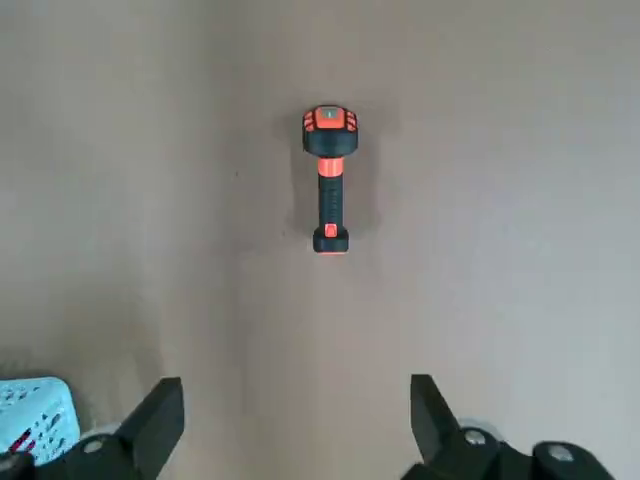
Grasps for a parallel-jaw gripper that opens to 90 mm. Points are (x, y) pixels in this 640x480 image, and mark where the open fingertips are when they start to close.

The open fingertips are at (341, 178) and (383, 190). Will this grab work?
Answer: No

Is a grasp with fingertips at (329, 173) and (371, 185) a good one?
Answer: No

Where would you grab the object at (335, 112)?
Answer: [[310, 179], [350, 179]]

